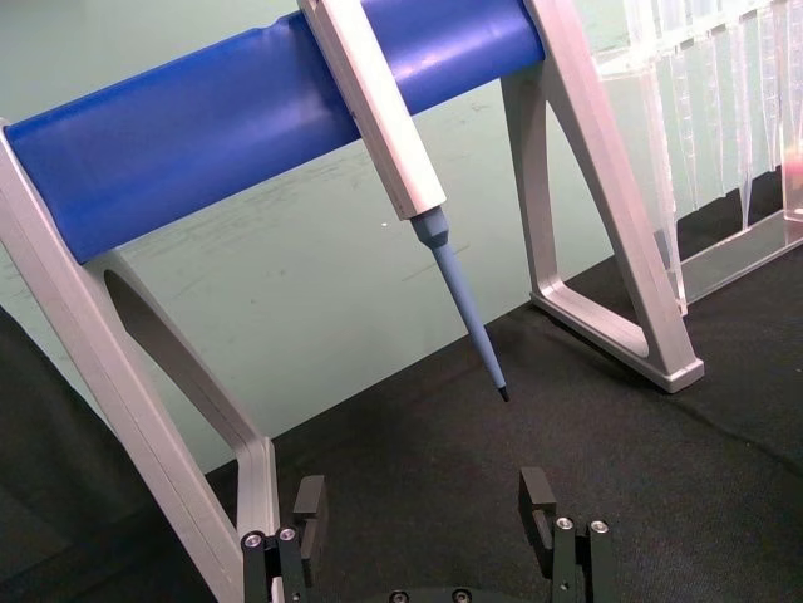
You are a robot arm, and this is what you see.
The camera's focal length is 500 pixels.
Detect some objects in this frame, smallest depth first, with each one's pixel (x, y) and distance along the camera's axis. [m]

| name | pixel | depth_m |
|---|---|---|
| white and blue pipette | [341, 29] | 0.216 |
| clear plastic tube | [649, 25] | 0.299 |
| clear plastic tube | [735, 29] | 0.352 |
| clear plastic tube | [768, 65] | 0.380 |

